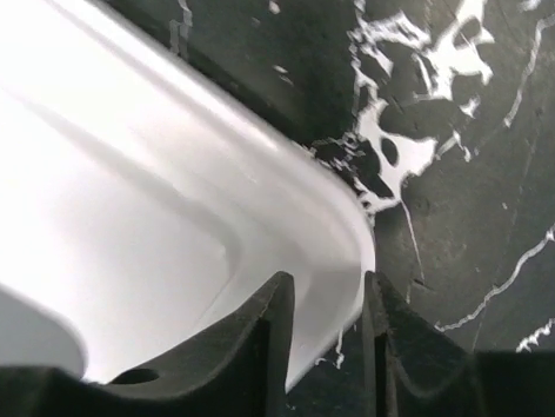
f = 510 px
> Distance between the spot at (319, 87) and the spot at (272, 98) please
In centimetres, please.
1.5cm
> Less than 30cm between the lens and the spot at (341, 352)? Return a boolean.
true
> Could you estimate how far the spot at (272, 98) is from the camera (centimetres)?
16.4cm
> How much farther into the scene does the spot at (319, 87) lie than the spot at (532, 385) (centimetres)?
13.0cm
> I'd like the distance from the camera to the spot at (259, 397). In centimetres, please.
9.4cm
> I need the actual distance from the spot at (66, 18) to the spot at (259, 397), not the on-screen one. In centimetres, please.
13.0cm
> Distance of the spot at (66, 18) from the lens (centimetres)?
16.4cm
> Give me the range from the camera to the spot at (525, 313). In centimetres, please.
18.0cm
